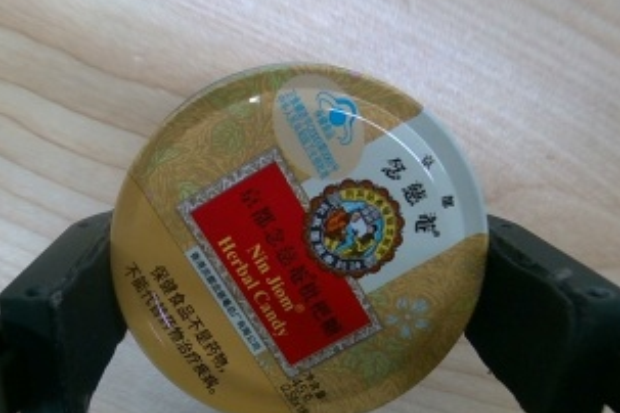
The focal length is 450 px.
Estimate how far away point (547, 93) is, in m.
0.10
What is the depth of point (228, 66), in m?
0.10
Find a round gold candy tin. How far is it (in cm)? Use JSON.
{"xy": [297, 242], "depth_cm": 7.1}
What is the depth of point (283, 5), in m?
0.10
